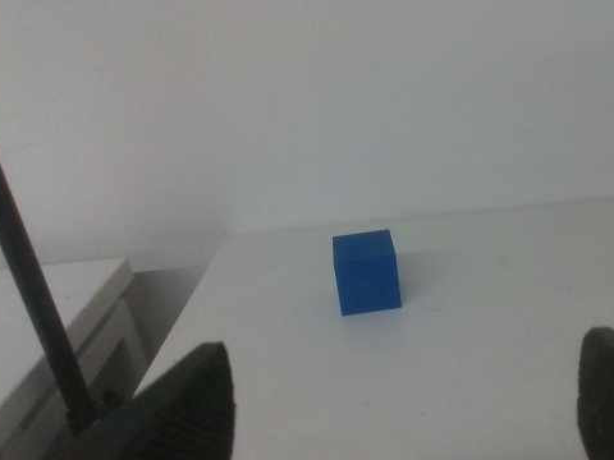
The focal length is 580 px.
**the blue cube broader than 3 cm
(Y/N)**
Y

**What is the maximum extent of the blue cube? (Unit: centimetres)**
7.1 cm

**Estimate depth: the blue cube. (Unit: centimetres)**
46.8 cm

